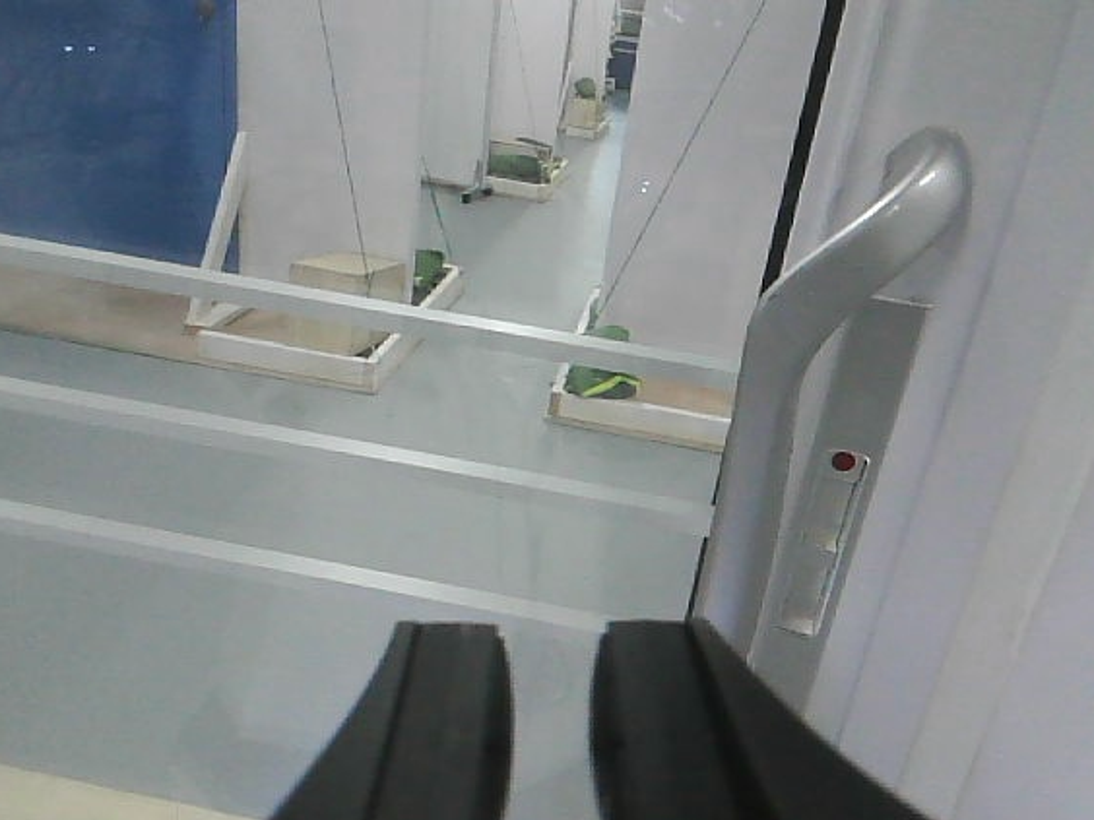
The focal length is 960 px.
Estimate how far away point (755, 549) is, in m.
0.334
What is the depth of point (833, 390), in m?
0.365
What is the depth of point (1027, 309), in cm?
33.6
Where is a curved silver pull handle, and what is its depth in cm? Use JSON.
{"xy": [813, 299], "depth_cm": 31.1}
